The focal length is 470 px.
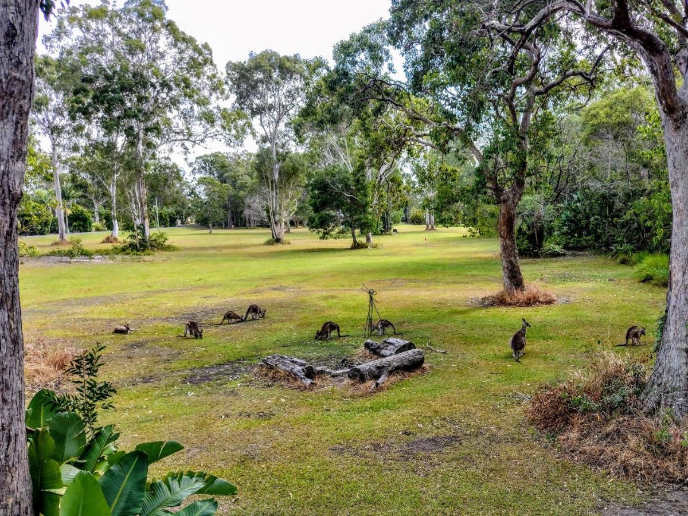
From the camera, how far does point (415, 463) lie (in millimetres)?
4746

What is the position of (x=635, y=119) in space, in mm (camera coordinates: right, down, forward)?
(16351, -7767, 26591)

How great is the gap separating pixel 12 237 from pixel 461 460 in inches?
170

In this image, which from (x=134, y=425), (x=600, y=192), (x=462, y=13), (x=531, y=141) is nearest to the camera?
(x=134, y=425)

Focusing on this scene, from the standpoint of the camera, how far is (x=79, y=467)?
9.58 ft

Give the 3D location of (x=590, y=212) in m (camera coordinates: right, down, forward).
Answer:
(13.03, -2.38, 25.07)

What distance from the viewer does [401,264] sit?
26.0 metres

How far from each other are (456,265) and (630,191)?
28.3ft

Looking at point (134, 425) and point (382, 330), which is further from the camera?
point (382, 330)

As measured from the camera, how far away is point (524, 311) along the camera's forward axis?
12.1 metres

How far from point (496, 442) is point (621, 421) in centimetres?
128

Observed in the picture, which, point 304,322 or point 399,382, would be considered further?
point 304,322

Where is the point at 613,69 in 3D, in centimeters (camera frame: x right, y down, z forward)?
(669, -469, 1176)

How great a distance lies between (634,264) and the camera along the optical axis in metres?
20.1

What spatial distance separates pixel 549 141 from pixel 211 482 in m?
12.8

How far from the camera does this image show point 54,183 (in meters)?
45.8

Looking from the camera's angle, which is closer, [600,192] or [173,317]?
[173,317]

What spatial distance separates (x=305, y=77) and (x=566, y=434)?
1366 inches

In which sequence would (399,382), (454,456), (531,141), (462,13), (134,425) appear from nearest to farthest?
(454,456) < (134,425) < (399,382) < (462,13) < (531,141)

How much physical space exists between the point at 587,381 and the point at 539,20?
4862 mm

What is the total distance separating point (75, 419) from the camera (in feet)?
9.52

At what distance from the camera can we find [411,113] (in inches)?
539

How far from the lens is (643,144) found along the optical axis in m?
23.0
